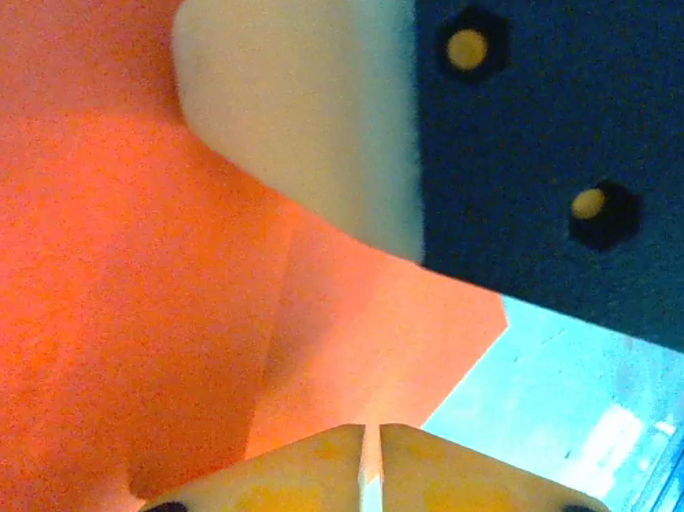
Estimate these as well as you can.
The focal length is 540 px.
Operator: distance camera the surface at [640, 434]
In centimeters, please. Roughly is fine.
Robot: 21 centimeters
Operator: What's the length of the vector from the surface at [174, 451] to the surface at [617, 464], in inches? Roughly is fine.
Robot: 7 inches
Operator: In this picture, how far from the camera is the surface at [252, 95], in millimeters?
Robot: 55 millimeters
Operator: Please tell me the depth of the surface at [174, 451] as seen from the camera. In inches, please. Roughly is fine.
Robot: 3 inches
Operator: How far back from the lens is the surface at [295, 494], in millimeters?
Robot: 70 millimeters
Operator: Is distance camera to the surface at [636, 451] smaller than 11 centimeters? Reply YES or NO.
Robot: NO
